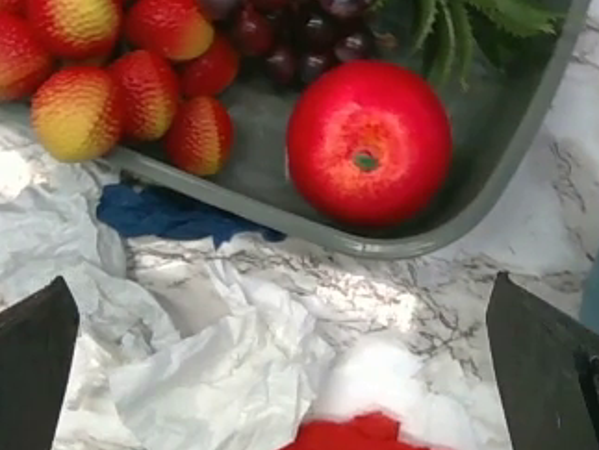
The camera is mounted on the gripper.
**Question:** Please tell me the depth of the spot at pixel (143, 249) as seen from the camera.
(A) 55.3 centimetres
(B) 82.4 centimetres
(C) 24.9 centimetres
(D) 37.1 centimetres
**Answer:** D

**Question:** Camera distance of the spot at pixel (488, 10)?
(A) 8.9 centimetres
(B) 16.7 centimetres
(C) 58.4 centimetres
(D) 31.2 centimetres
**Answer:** D

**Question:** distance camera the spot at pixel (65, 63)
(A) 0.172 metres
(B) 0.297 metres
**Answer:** B

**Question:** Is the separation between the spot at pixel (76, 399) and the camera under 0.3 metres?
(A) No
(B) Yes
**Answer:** A

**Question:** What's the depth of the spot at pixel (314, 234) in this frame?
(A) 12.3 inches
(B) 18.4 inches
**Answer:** A

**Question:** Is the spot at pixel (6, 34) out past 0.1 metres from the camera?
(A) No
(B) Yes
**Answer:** B

